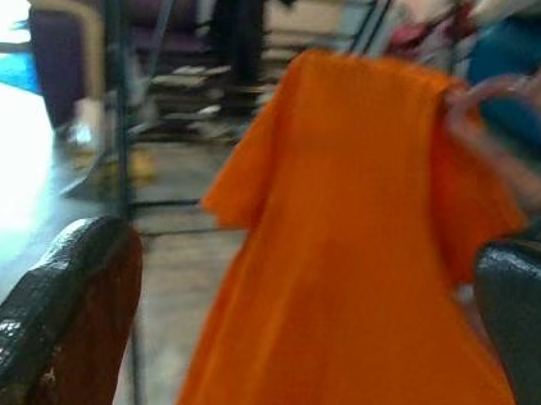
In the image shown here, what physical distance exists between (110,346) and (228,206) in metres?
0.345

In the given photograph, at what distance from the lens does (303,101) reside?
1.240ft

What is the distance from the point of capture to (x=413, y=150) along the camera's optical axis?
282 mm

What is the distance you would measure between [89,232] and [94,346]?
1.9cm

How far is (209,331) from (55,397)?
43.3 centimetres

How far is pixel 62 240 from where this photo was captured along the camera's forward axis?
0.270 ft

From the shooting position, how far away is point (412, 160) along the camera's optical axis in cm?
28.4

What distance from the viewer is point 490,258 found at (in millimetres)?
96

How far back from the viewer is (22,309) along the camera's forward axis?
65mm

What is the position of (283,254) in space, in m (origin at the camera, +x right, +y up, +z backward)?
(0.010, -0.040, -0.392)

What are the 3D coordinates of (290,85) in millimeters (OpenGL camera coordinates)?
(15, 88, -390)

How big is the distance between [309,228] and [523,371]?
0.289 metres

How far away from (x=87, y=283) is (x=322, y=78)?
310 mm

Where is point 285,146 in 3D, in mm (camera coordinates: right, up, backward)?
(11, 42, -394)

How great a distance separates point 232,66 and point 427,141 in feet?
2.242

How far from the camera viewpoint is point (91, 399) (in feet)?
0.241

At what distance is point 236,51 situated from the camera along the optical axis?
0.895 metres

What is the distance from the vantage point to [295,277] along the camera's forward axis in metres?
0.379
